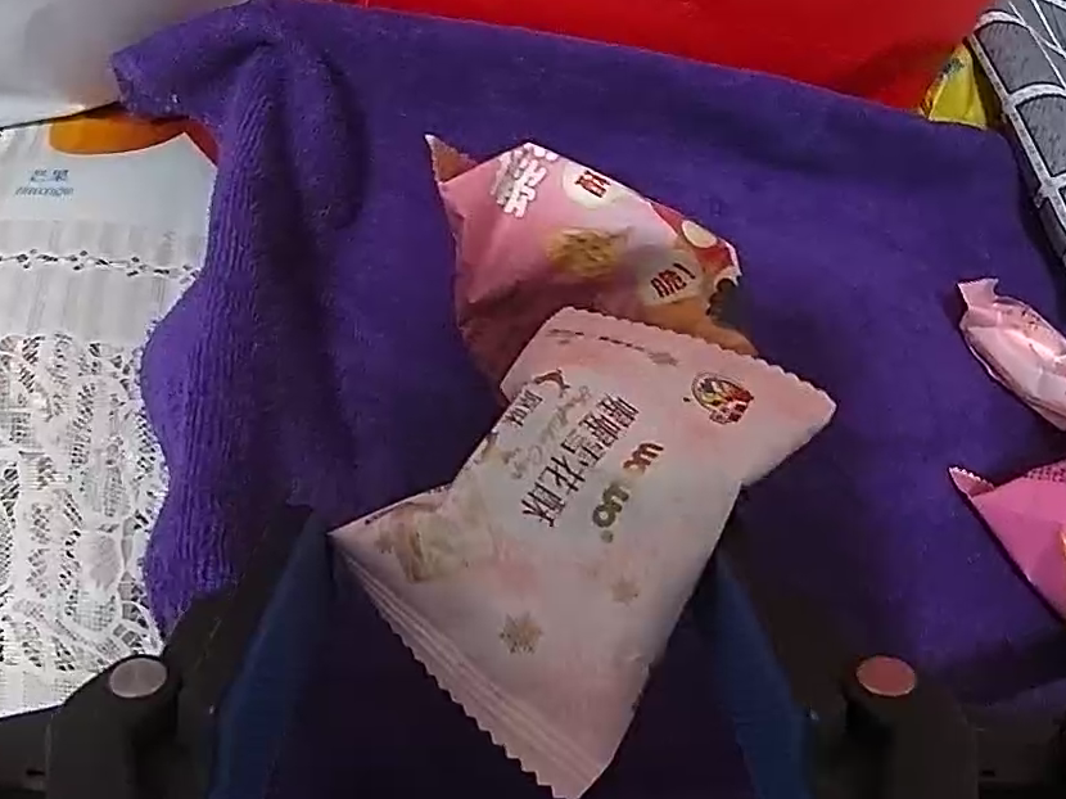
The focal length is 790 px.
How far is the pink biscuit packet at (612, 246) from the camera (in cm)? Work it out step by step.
Real size ≈ 5.0 cm
Edges: (456, 261), (718, 236)
Size in pixels = √((718 − 456)² + (261 − 236)²) = 263 px
Distance = focal length × real size ÷ size in pixels = 790 × 5.0 ÷ 263 = 15.0 cm
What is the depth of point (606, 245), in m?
0.146
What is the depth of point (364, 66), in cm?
20.7
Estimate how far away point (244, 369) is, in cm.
14.2
